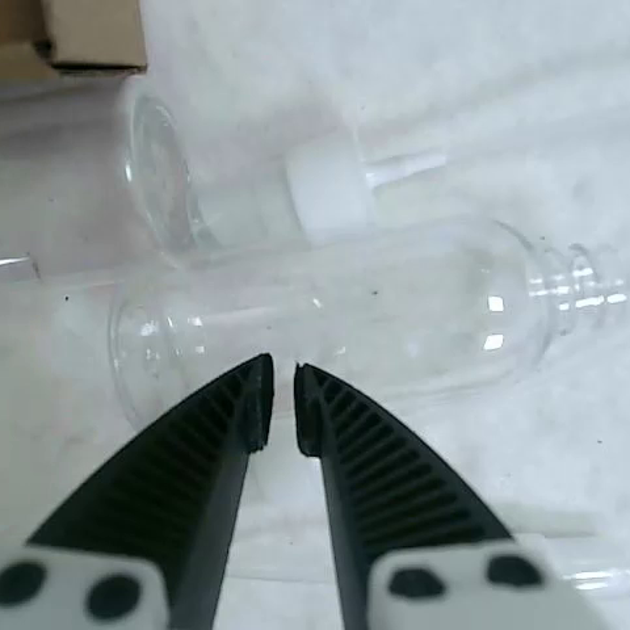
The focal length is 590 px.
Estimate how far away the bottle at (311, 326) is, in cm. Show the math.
Physical span ≈ 13.5 cm
Edge pixels: (110, 357), (623, 280)
Apparent span = √((623 − 110)² + (357 − 280)²) = 519 px
Depth = focal length × physical span ÷ apparent span = 590 × 13.5 ÷ 519 = 15.3 cm
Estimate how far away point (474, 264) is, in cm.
14.8
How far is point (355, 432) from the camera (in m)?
0.11
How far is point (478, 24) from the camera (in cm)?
12.9
